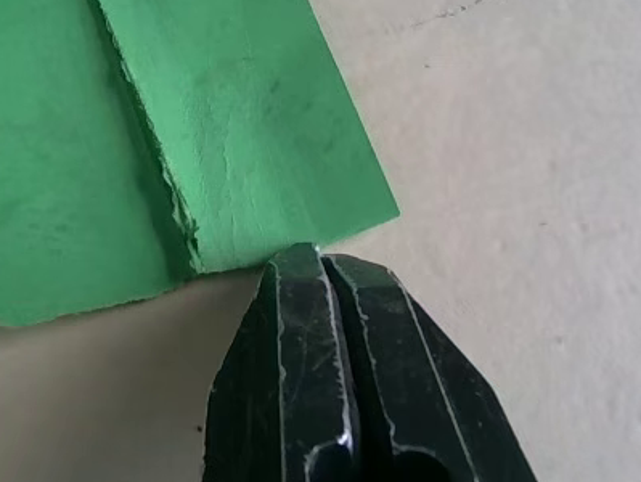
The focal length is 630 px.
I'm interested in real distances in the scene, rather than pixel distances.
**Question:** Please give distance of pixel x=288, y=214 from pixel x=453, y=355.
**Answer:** Straight-line distance, pixel x=288, y=214 to pixel x=453, y=355: 45 mm.

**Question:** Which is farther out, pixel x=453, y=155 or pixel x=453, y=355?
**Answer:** Of pixel x=453, y=155 and pixel x=453, y=355, the one sitting further away is pixel x=453, y=155.

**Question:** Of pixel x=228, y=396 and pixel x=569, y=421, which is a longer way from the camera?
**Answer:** Looking at pixel x=228, y=396 and pixel x=569, y=421, the one further back is pixel x=569, y=421.

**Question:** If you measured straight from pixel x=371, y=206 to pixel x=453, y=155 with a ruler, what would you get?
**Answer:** The distance from pixel x=371, y=206 to pixel x=453, y=155 is 19 mm.

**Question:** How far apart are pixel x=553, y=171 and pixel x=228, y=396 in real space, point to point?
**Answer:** Between pixel x=553, y=171 and pixel x=228, y=396, the distance is 78 mm.

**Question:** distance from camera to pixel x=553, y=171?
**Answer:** Relative to the camera, pixel x=553, y=171 sits at a depth of 117 mm.

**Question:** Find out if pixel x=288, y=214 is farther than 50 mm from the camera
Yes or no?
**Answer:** yes

